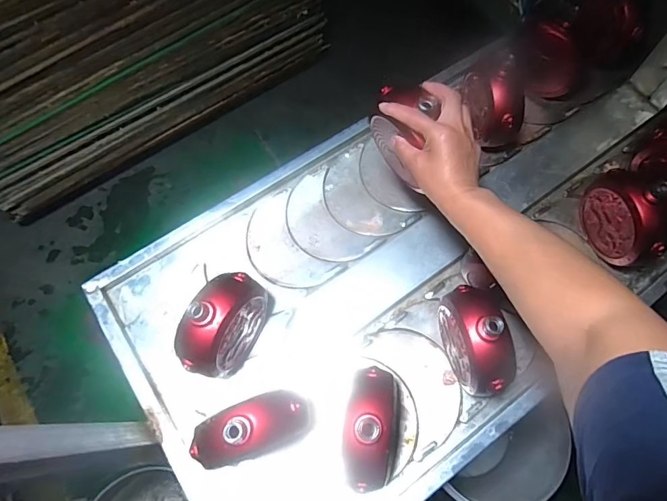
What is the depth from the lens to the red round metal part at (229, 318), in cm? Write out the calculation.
Edges: (246, 273), (193, 373)
Actual size parallel to the image plane ~ 15.5 cm
Size in the image = sqrt((246 - 193)**2 + (373 - 273)**2) = 113 px
Focal length ~ 420 px
Depth = focal length * actual size / size in the image = 420 * 15.5 / 113 = 57.6 cm
